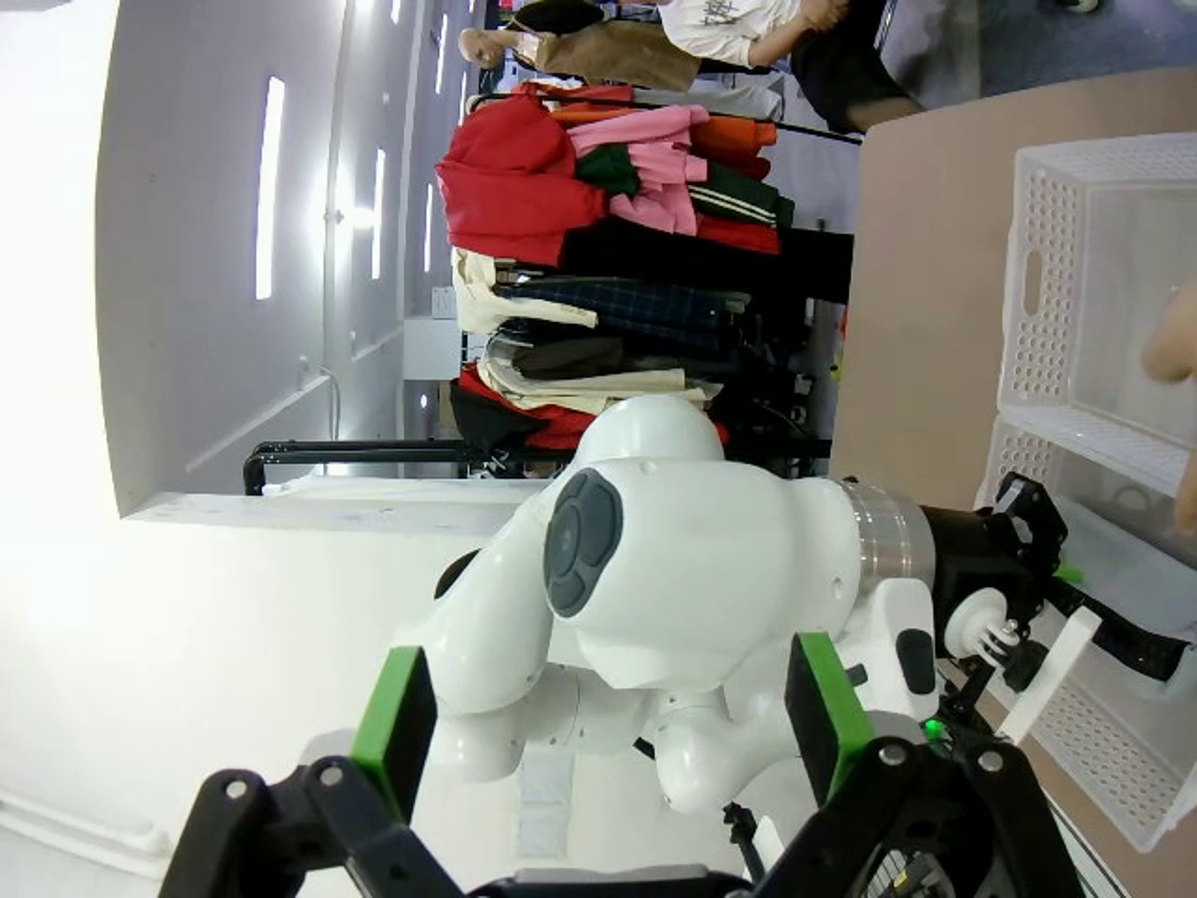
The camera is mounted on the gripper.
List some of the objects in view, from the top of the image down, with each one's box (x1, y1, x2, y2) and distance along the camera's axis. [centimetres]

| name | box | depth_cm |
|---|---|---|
| ceiling light | [254, 77, 284, 299] | 255.3 |
| red jacket | [436, 97, 606, 266] | 158.7 |
| orange garment | [550, 103, 778, 180] | 166.6 |
| pink jacket | [569, 107, 709, 236] | 156.8 |
| white plastic basket | [999, 133, 1197, 496] | 40.9 |
| cream garment | [453, 247, 598, 333] | 182.0 |
| dark plaid shirt | [496, 277, 726, 350] | 179.7 |
| cream garment | [479, 340, 720, 415] | 189.7 |
| white plastic basket | [978, 417, 1197, 851] | 36.5 |
| clothing rack | [243, 440, 574, 496] | 196.5 |

